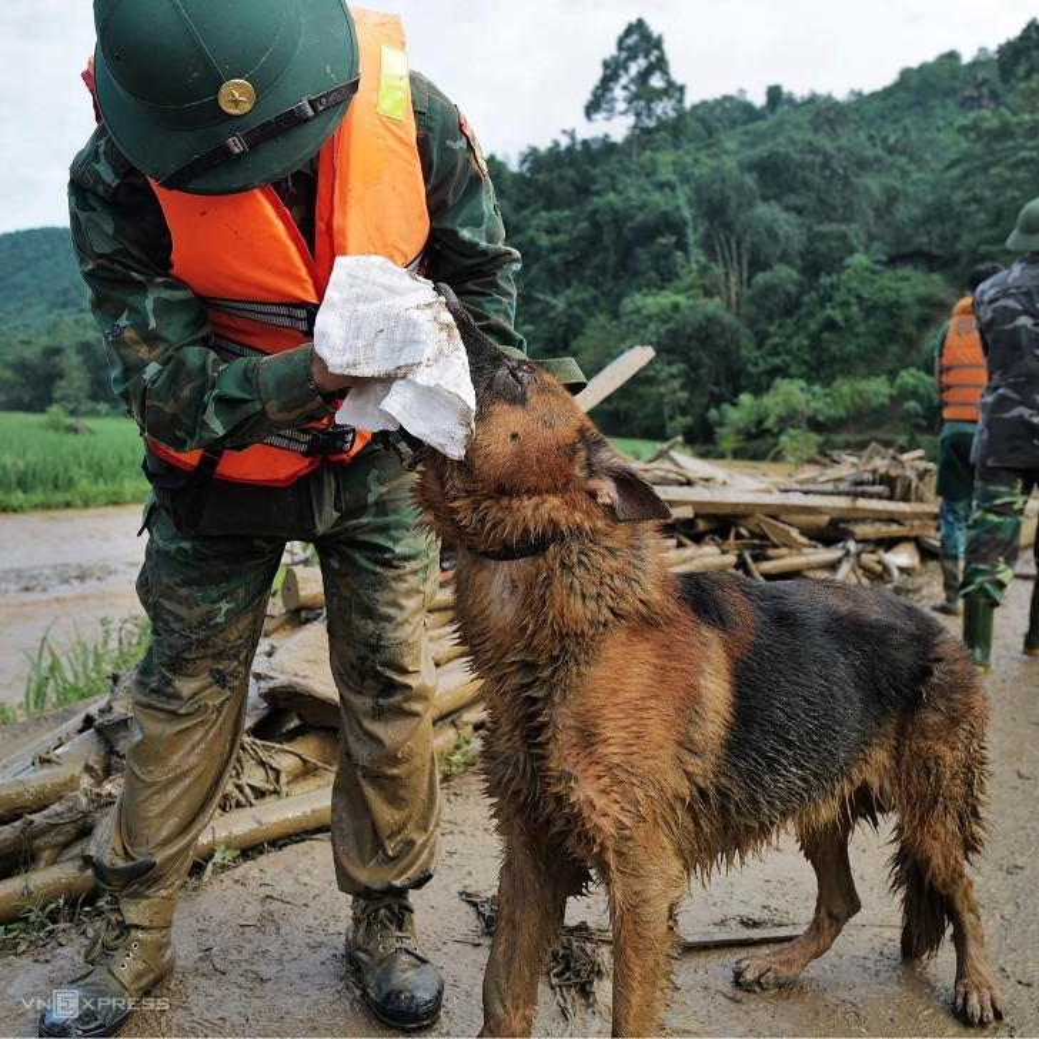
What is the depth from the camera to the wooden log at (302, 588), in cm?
597.3
